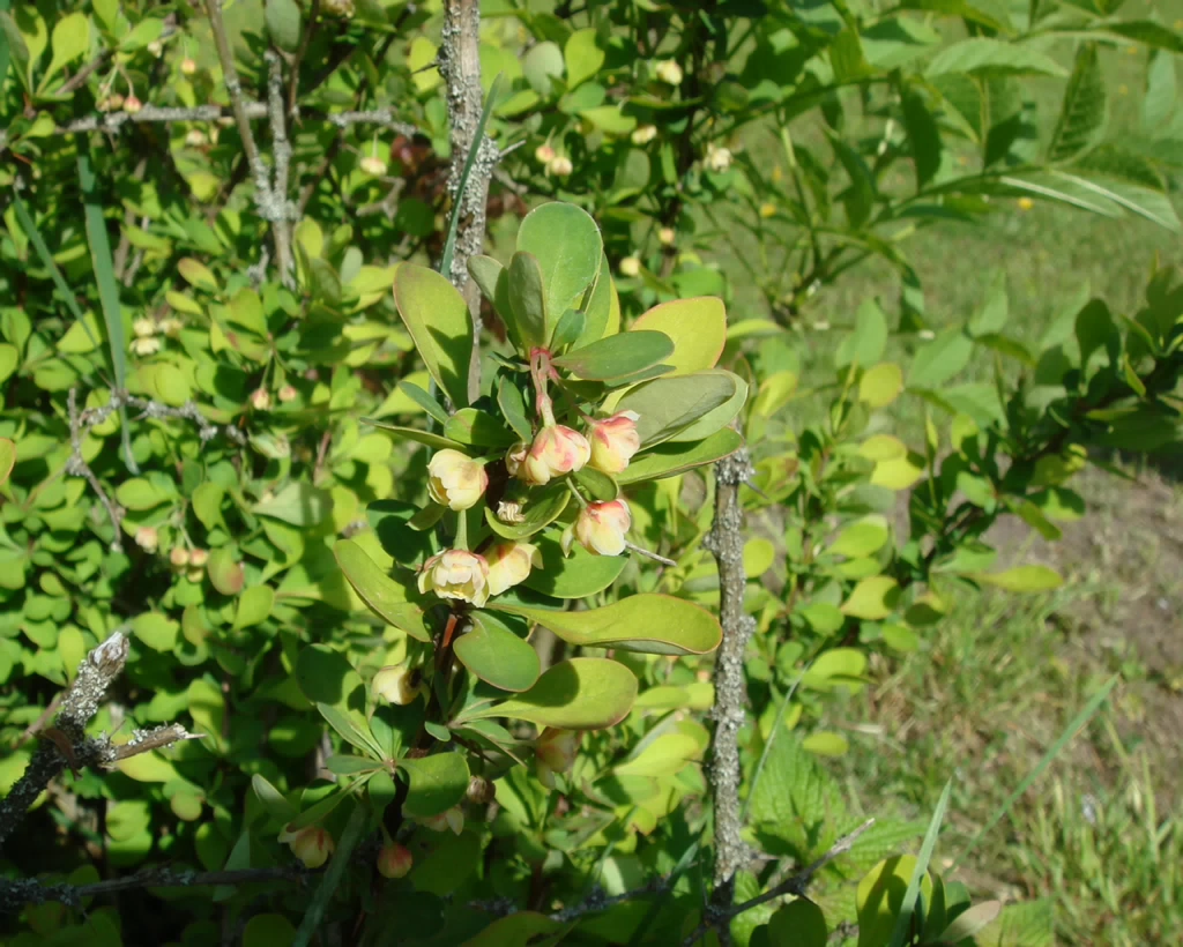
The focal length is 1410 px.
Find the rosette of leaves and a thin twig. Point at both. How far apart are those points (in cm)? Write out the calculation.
Rosette of leaves: at (510, 511), depth ~ 14.0 cm
Thin twig: at (728, 679), depth ~ 18.5 cm
Difference across the image ~ 3.5 cm
Depth difference = 18.5 - 14.0 = 4.5 cm
Distance = sqrt(difference across the image**2 + depth difference**2) = sqrt(3.5**2 + 4.5**2) = 5.7 cm
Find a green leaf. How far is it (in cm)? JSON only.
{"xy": [631, 625], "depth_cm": 14.3}
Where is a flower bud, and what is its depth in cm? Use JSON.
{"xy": [455, 576], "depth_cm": 13.9}
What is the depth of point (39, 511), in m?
0.225
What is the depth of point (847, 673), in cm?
25.7
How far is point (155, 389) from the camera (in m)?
0.225
